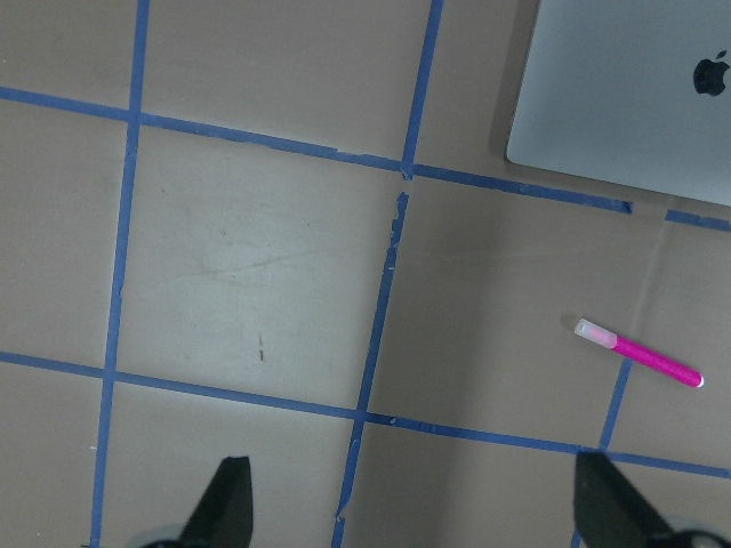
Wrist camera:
Give the depth of point column 336, row 249 relative to the camera.
A. 29.4 centimeters B. 47.1 centimeters
B. 47.1 centimeters

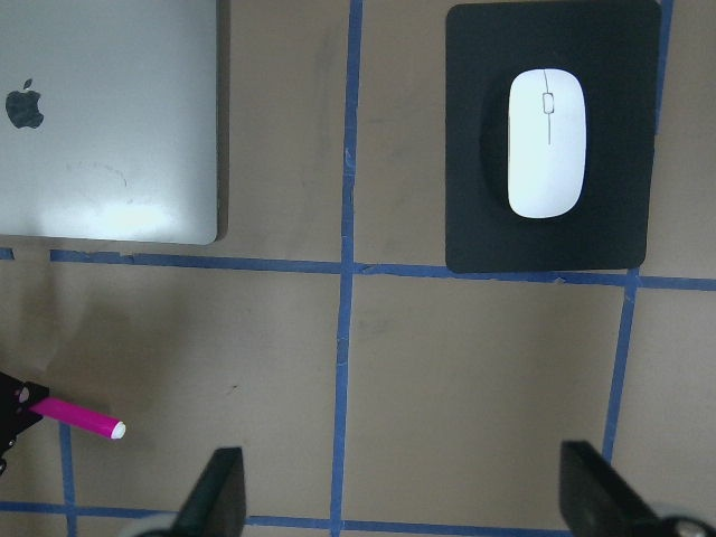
Give the depth of point column 64, row 481 relative to the camera.
A. 84.1 centimeters B. 46.6 centimeters C. 151.8 centimeters D. 273.9 centimeters
B. 46.6 centimeters

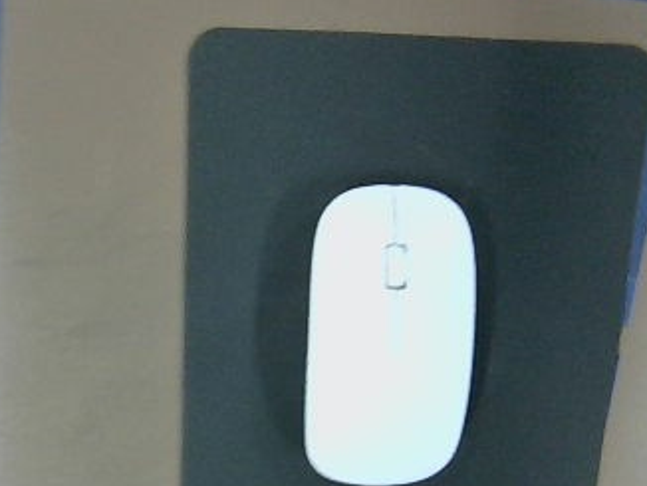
Give the depth of point column 147, row 229 relative to the camera.
A. 63.5 centimeters B. 32.7 centimeters
B. 32.7 centimeters

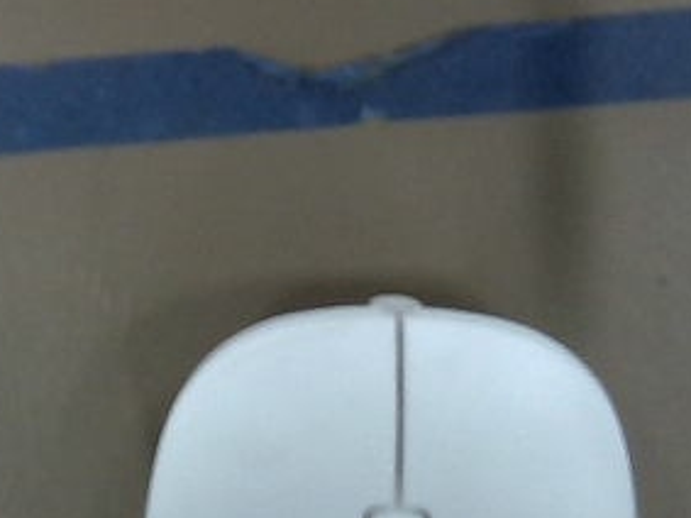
Give the depth of point column 347, row 331 relative to the camera.
A. 6.0 centimeters B. 2.9 centimeters C. 12.5 centimeters
C. 12.5 centimeters

